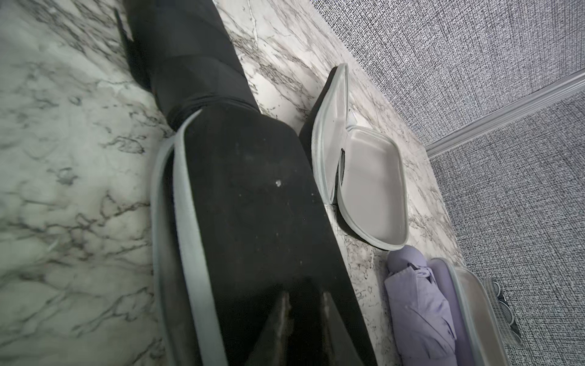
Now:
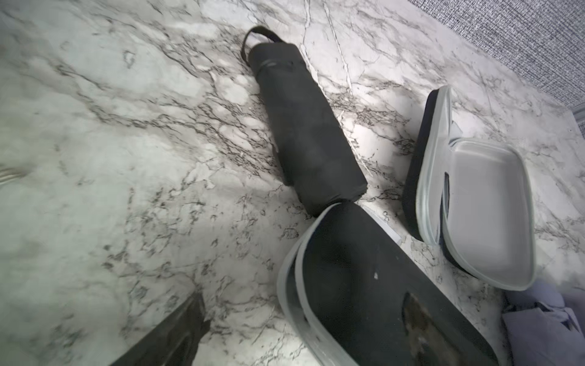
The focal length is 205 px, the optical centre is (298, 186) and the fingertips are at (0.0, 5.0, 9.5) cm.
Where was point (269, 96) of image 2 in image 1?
out of view
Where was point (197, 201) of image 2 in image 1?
out of view
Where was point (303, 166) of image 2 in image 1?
[164, 51]
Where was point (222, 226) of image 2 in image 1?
out of view
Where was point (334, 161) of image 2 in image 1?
[212, 58]
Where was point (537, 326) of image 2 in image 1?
[409, 282]
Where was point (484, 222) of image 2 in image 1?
[371, 199]
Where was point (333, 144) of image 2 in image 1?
[213, 43]
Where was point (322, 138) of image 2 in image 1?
[198, 31]
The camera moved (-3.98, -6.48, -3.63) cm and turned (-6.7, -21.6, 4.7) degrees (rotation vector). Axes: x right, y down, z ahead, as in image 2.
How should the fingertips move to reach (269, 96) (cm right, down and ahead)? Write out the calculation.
Same point in image 1: out of view, so can't triangulate
Depth: about 17.8 cm
Right of the camera: about -2.6 cm
Down from the camera: about -7.4 cm
From the fingertips = (right, down, depth) - fingertips = (-2.6, -7.4, 17.8) - (0.0, 5.0, 9.5) = (-2.6, -12.4, 8.3) cm
Would the fingertips close on that exact spot? no
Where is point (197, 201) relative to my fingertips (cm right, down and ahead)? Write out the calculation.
Same point in image 1: out of view, so can't triangulate
Depth: about 14.9 cm
Right of the camera = (x - centre x) * depth / focal length = (197 - 298) * 14.9 / 205 = -7.3 cm
Down from the camera = (y - centre y) * depth / focal length = (201 - 186) * 14.9 / 205 = 1.1 cm
From the fingertips = (right, down, depth) - fingertips = (-7.3, 1.1, 14.9) - (0.0, 5.0, 9.5) = (-7.3, -3.9, 5.4) cm
Would the fingertips close on that exact spot? no
